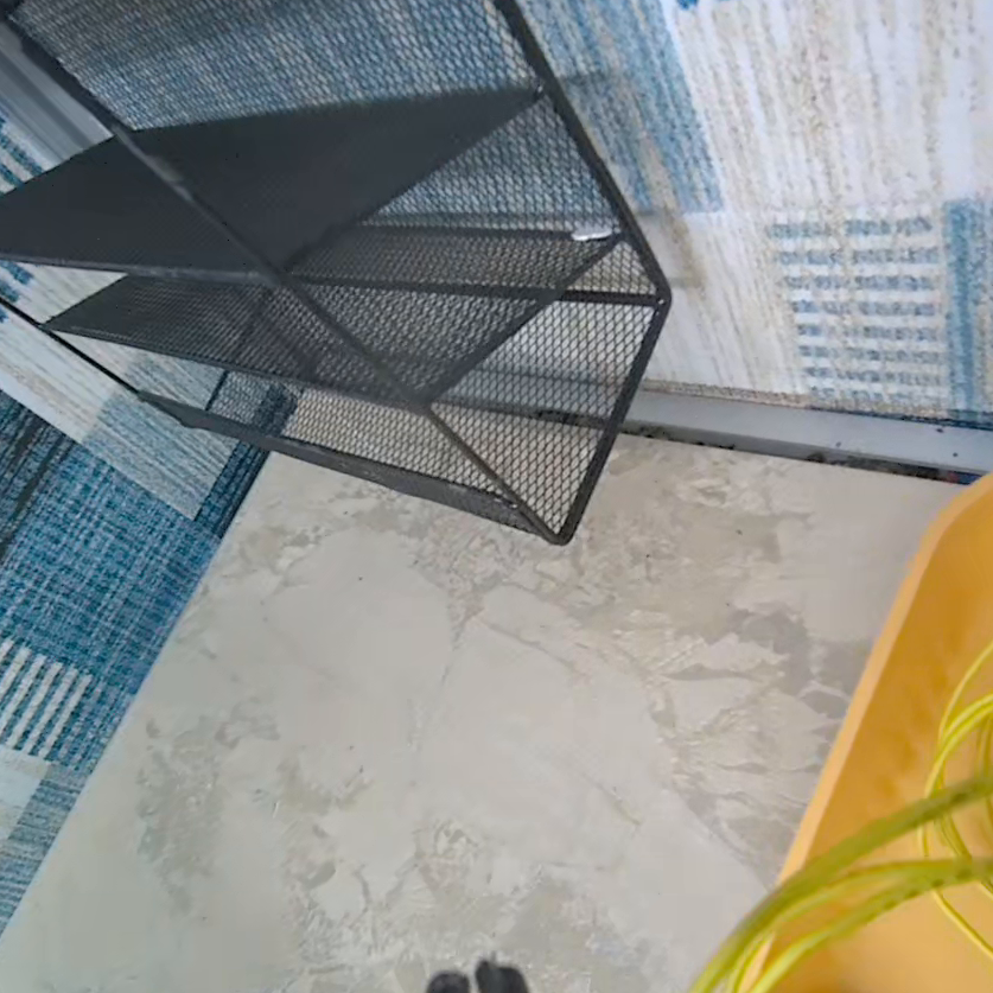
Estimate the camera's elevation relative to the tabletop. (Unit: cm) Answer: 34.7 cm
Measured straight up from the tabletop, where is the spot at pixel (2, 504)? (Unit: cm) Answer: 12.0 cm
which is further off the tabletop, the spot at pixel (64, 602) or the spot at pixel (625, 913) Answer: the spot at pixel (64, 602)
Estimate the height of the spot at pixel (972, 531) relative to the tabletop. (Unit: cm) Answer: 5.7 cm
